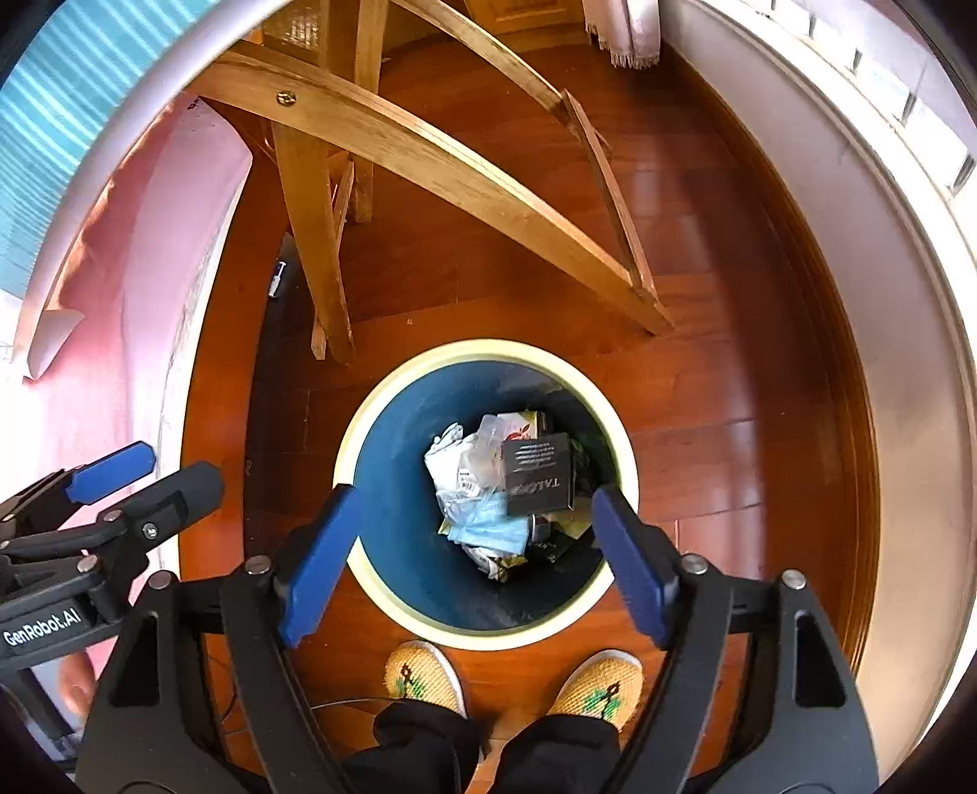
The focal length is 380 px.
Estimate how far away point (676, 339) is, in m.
0.51
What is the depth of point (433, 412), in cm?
36.6
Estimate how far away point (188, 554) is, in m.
0.34
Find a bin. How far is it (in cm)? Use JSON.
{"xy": [367, 428], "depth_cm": 29.8}
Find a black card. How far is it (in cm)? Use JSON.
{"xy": [538, 475], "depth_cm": 38.3}
